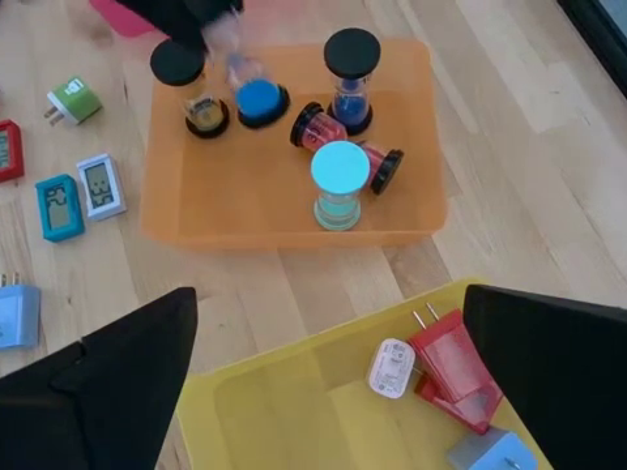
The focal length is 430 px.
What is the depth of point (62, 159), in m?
0.452
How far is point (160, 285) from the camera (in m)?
0.405
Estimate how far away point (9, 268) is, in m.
0.422
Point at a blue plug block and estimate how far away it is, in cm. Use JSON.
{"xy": [5, 304], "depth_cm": 38.4}
